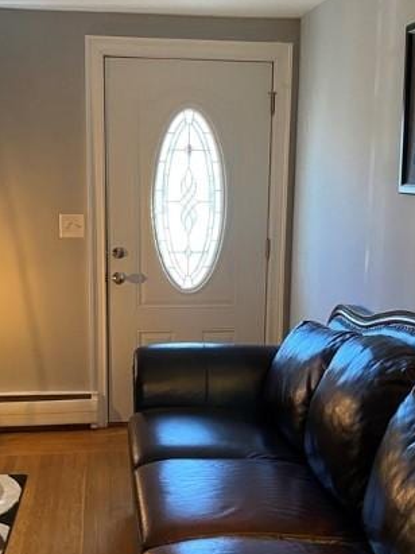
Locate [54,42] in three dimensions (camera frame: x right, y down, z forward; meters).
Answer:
(-0.79, -1.21, 4.13)

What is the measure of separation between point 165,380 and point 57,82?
181cm

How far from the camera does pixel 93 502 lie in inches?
133

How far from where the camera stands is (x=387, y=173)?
9.76ft

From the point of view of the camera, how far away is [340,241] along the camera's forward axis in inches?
139

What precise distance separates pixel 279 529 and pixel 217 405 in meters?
1.13

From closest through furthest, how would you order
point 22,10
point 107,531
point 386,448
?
point 386,448, point 107,531, point 22,10

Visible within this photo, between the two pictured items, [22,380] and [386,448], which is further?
[22,380]

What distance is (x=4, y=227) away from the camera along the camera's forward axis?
13.8 feet

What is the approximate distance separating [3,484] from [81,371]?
3.17ft

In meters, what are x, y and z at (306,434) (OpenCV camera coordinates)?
(0.34, 0.53, 2.64)

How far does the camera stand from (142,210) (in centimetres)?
428

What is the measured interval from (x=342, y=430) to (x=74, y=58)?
2671 mm

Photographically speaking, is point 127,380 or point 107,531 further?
point 127,380

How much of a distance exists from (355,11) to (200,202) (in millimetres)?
1385

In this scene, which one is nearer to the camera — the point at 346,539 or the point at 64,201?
the point at 346,539

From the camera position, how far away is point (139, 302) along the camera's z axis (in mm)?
4360

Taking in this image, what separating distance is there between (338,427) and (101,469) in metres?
1.77

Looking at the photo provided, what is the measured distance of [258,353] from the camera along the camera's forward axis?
3320 millimetres

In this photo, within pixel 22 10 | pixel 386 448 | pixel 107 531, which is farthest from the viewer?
pixel 22 10

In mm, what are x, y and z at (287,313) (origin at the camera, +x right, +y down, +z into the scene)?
(458, 210, 4476)

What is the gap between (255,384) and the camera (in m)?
3.25

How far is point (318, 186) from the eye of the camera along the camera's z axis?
388 centimetres
